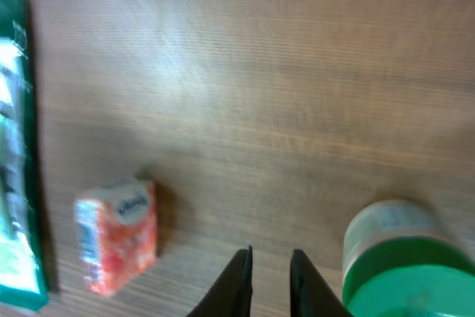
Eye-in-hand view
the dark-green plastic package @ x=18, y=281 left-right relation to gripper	left
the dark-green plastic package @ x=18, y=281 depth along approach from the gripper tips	13cm
